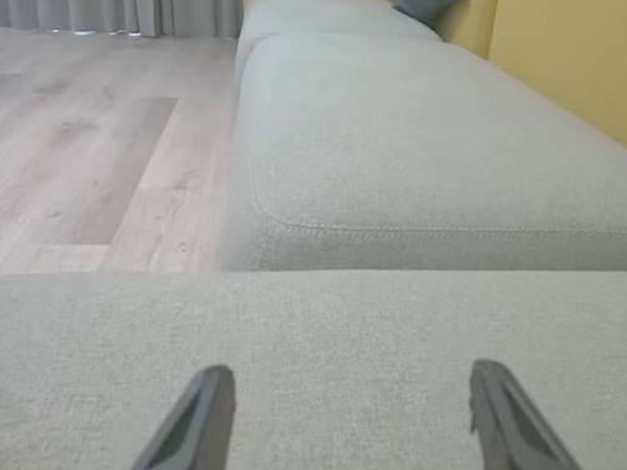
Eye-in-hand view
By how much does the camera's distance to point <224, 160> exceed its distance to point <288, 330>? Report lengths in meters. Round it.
1.4
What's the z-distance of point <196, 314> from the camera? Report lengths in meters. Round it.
0.4
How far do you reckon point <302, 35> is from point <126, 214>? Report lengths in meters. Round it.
0.6
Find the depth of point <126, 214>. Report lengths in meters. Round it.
1.4
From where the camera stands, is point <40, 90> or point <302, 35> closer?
point <302, 35>
